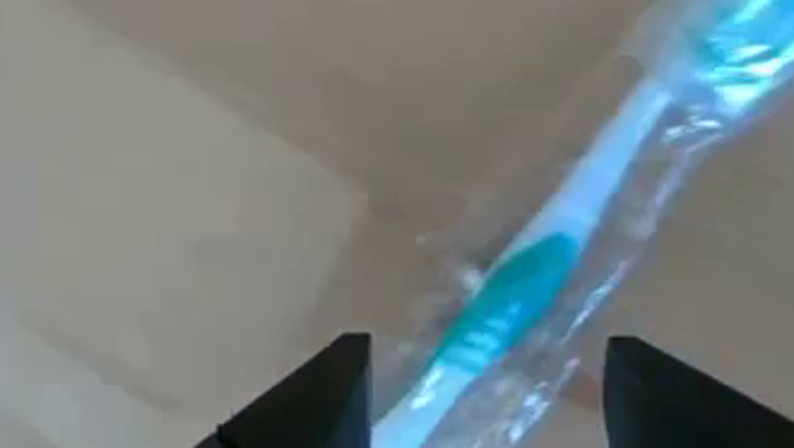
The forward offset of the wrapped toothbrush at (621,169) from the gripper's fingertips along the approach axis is forty-two millimetres.
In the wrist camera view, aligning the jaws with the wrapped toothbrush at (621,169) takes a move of twenty-six millimetres to the right and seventeen millimetres up.
